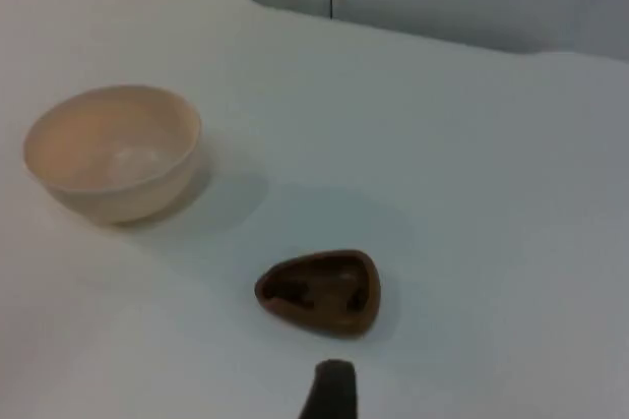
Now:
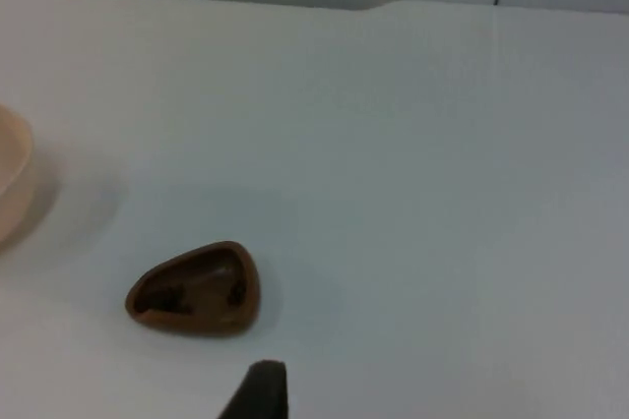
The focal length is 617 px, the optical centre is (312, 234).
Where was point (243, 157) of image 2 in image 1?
[381, 174]
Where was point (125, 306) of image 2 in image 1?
[254, 290]
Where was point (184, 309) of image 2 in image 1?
[306, 304]
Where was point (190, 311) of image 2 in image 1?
[311, 307]
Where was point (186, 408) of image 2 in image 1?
[294, 395]
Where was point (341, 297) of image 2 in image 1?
[458, 323]
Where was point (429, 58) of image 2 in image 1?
[584, 105]
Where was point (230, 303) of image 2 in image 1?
[349, 307]
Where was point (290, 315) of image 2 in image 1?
[404, 330]
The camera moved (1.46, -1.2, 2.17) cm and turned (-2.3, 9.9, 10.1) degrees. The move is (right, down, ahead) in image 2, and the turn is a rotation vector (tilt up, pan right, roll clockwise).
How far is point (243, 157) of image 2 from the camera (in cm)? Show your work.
In image 1: (381, 174)
Lens distortion: small
With the camera's turn undone = (381, 174) rotated by (2.3, -9.9, -10.1) degrees = (261, 147)
Shift in x = 261 − 243 = 18 px
Pixels from centre = 261 − 312 = -51 px
Depth = (focal length × move right − pixels from centre × move ahead) / shift = (617 × 1.46 − (-51) × 2.17) / 18 = (900.82 − (-110.67)) / 18 = 1011.49 / 18 = 56.2 cm
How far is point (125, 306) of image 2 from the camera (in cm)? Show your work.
In image 1: (254, 290)
Lens distortion: small
With the camera's turn undone = (254, 290) rotated by (2.3, -9.9, -10.1) degrees = (153, 286)
Shift in x = 153 − 125 = 28 px
Pixels from centre = 153 − 312 = -159 px
Depth = (focal length × move right − pixels from centre × move ahead) / shift = (617 × 1.46 − (-159) × 2.17) / 28 = (900.82 − (-345.03)) / 28 = 1245.85 / 28 = 44.5 cm
